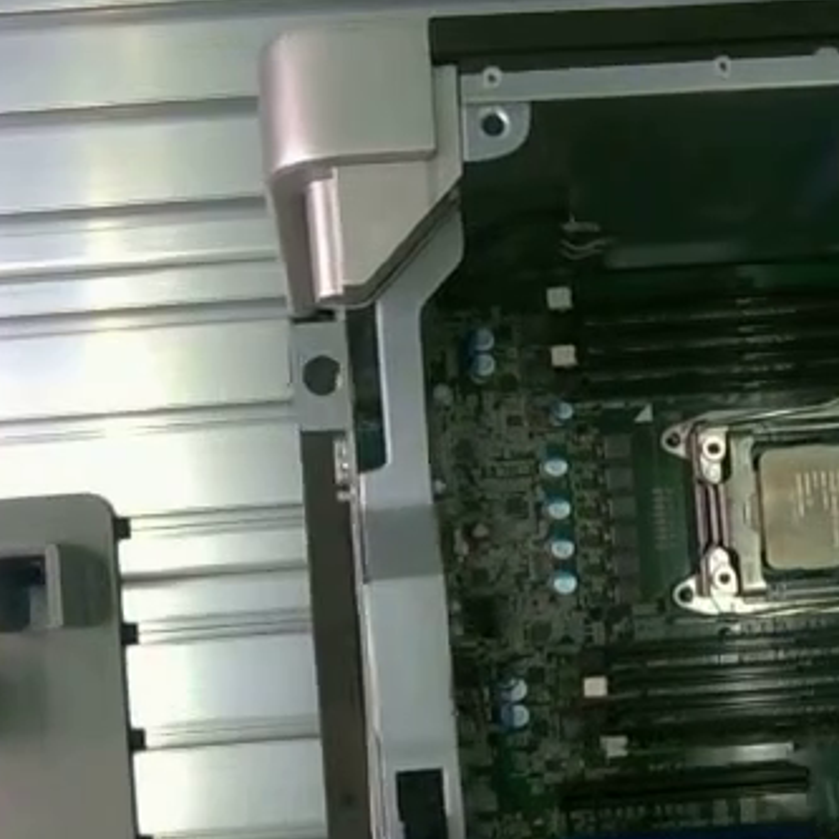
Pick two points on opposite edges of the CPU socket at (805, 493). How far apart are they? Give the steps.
True span ~ 7.2 cm
Edge pixels: (800, 409), (814, 610)
Span in pixels = sqrt((814 - 800)**2 + (610 - 409)**2) = 201 px
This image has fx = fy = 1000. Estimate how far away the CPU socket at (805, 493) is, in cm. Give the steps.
Distance from the camera = focal length * true span / span in pixels = 1000 * 7.2 / 201 = 35.8 cm
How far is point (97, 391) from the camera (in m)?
0.376
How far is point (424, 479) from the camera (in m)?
0.222
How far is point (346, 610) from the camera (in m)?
0.355
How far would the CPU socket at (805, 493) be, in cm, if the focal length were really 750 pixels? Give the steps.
Distance from the camera = focal length * true span / span in pixels = 750 * 7.2 / 201 = 26.9 cm
